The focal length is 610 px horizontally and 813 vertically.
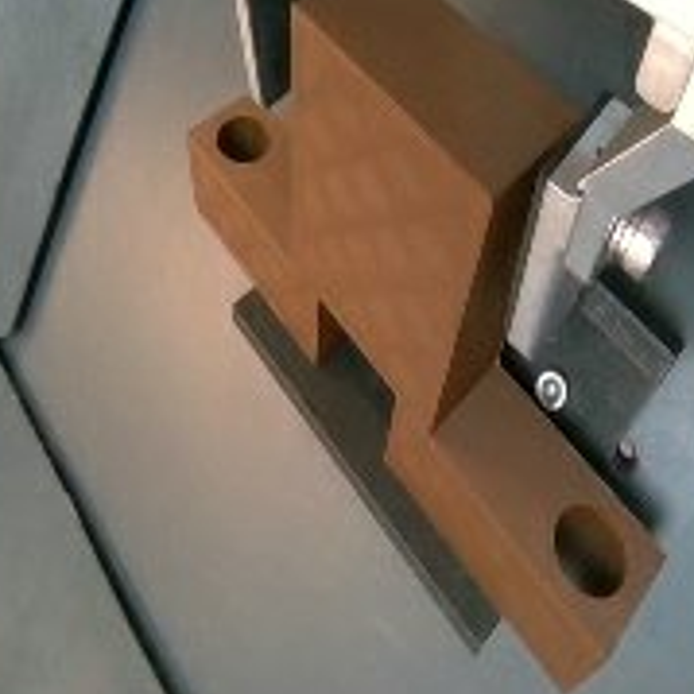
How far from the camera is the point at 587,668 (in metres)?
0.149

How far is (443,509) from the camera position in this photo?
0.176 m

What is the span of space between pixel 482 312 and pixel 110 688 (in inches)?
9.60

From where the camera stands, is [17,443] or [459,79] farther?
[17,443]

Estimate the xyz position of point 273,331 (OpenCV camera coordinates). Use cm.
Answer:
(-2.6, -0.4, 21.5)

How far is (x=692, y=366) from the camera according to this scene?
0.174 meters

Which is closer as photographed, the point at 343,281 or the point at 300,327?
the point at 343,281

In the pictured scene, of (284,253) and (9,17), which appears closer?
(284,253)

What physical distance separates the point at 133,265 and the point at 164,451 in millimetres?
72

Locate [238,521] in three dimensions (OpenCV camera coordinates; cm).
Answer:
(-4.8, 5.8, 27.2)

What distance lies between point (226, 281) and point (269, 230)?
83 millimetres

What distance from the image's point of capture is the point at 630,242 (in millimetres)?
102

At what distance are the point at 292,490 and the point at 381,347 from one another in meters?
0.107

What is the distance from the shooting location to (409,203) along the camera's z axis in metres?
0.127

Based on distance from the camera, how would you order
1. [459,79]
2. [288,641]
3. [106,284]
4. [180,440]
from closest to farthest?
[459,79] → [288,641] → [180,440] → [106,284]

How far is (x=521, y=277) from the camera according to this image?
0.123 metres

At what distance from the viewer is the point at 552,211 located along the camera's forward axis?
10.6 cm

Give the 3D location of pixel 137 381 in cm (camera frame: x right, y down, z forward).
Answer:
(-10.4, 1.3, 30.6)

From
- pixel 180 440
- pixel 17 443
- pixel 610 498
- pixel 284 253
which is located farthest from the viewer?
pixel 17 443

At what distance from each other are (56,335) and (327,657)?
205 mm

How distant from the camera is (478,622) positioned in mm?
176

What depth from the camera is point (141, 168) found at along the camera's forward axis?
0.300m

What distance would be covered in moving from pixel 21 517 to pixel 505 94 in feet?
1.003
